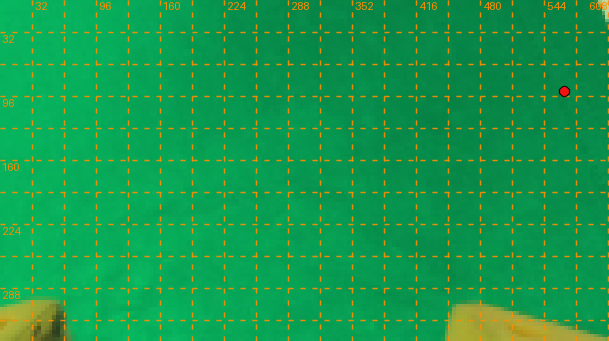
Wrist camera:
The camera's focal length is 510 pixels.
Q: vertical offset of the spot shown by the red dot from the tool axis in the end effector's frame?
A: 1.9 centimetres up.
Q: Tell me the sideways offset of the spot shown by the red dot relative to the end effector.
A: 9.1 centimetres right.
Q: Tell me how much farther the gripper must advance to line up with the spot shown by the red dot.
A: 7.3 centimetres.
